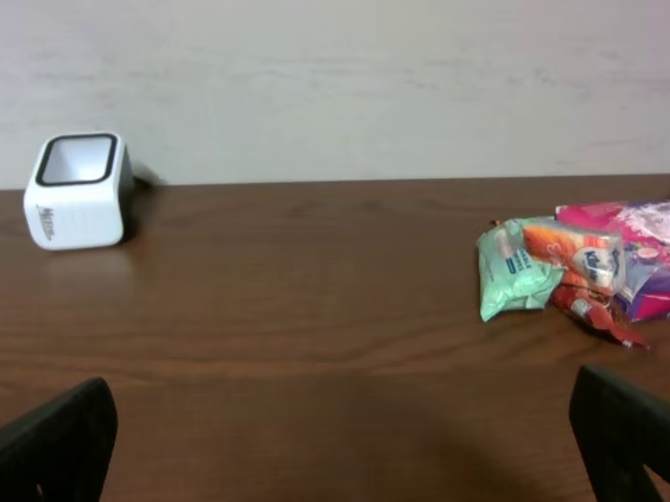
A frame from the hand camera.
Relative to the end effector, the pale green packet at (x=519, y=279) falls on the right.
The picture puts the pale green packet at (x=519, y=279) at a depth of thirty-seven centimetres.
